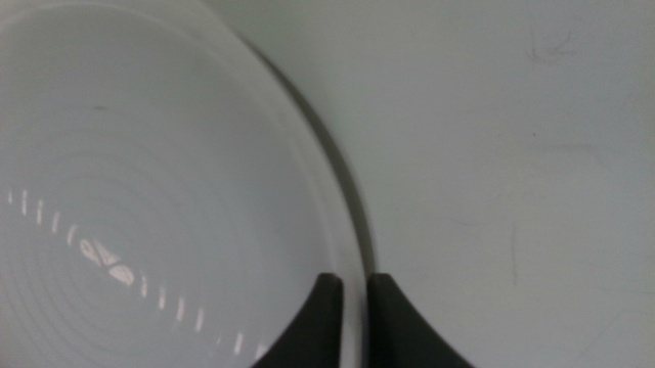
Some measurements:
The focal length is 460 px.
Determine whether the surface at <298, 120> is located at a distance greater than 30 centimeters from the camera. no
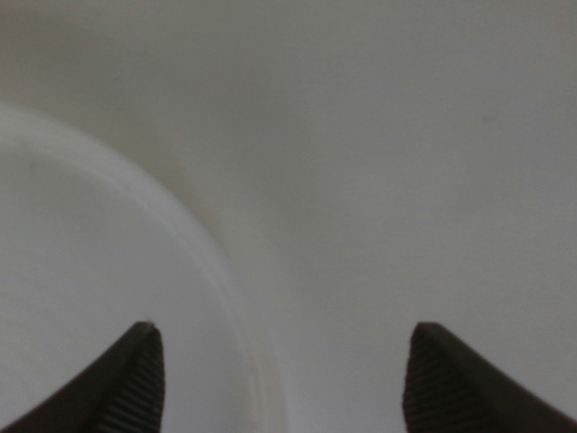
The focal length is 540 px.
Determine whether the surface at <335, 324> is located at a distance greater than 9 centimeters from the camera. yes
